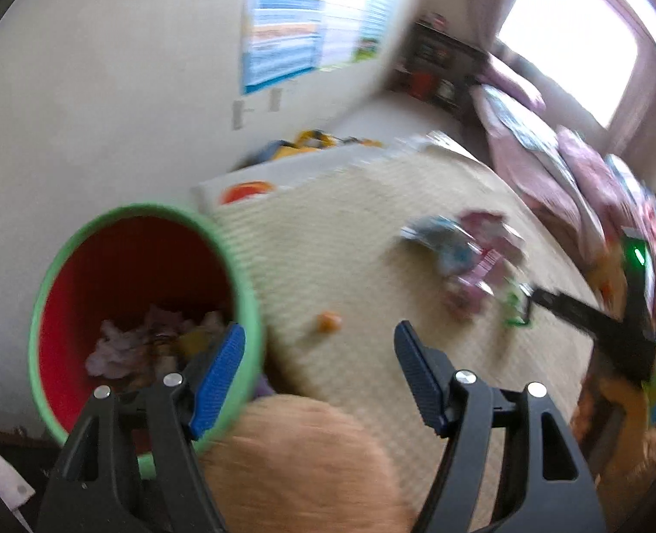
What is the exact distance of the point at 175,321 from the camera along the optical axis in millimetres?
297

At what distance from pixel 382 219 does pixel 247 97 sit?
0.547 meters

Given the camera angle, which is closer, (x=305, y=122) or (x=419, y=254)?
(x=419, y=254)

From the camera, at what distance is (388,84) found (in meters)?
1.797

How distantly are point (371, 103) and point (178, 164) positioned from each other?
1604 mm

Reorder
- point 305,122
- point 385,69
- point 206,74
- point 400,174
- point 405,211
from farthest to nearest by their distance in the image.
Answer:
point 385,69 → point 305,122 → point 206,74 → point 400,174 → point 405,211

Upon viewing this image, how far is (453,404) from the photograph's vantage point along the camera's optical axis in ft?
0.221

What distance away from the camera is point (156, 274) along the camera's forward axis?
0.884 ft

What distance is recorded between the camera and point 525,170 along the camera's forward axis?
1.697 ft

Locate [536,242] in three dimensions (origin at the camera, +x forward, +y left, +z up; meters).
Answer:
(0.370, -0.375, 0.039)

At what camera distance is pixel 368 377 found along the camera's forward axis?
0.669 ft

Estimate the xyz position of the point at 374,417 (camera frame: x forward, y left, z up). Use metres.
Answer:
(0.186, -0.038, -0.120)

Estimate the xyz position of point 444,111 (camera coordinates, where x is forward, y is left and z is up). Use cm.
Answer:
(196.0, -107.7, 140.1)

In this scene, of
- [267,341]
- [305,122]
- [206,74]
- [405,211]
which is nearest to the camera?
[267,341]

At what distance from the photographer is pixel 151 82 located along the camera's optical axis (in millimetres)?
304

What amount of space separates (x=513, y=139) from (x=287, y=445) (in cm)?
98.7

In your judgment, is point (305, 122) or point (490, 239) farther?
point (305, 122)

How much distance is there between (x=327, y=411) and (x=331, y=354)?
6.4 cm

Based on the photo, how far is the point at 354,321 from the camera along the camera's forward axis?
0.230m

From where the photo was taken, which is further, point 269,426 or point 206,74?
point 206,74

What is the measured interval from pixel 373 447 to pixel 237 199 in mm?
269

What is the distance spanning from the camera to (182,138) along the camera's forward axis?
0.464m

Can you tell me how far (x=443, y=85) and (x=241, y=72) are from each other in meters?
2.162
